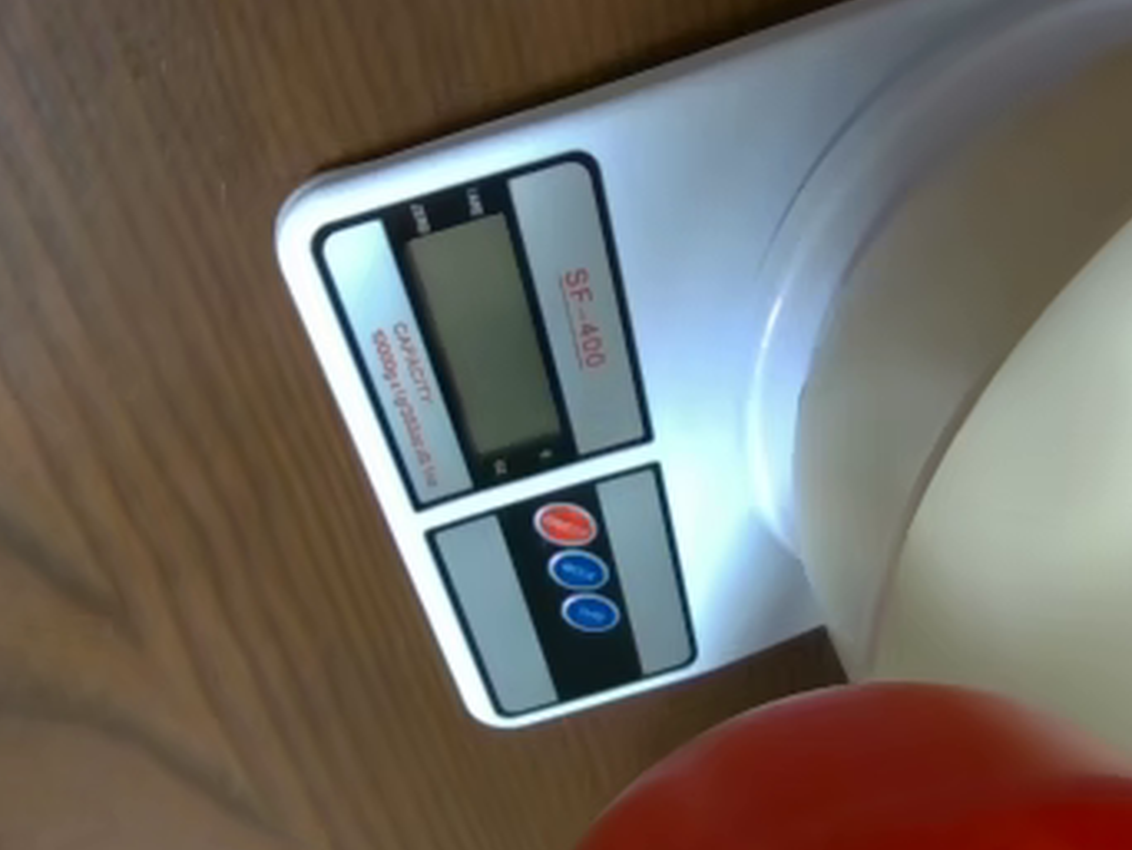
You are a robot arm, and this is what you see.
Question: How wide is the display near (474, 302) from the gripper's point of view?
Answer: Close to 2.0cm.

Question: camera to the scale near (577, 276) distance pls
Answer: 21.3cm, roughly.

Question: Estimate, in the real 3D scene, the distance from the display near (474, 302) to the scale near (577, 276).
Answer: Best guess: 2.1cm.

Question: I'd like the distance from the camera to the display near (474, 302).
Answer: The display near (474, 302) sits about 21.2cm away.

